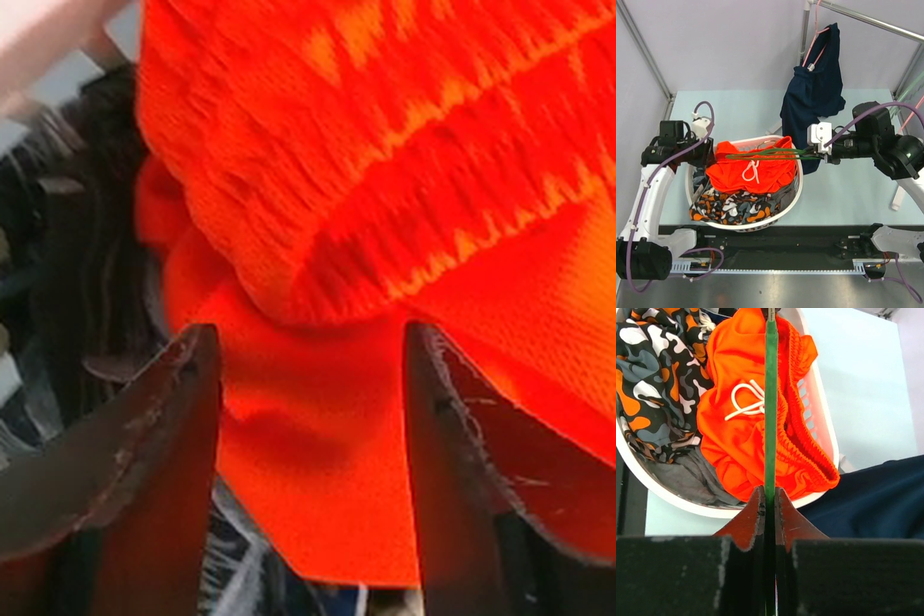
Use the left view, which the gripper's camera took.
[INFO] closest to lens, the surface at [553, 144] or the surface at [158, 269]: surface at [553, 144]
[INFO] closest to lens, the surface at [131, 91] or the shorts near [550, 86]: shorts near [550, 86]
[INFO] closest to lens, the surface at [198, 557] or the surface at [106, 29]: surface at [198, 557]
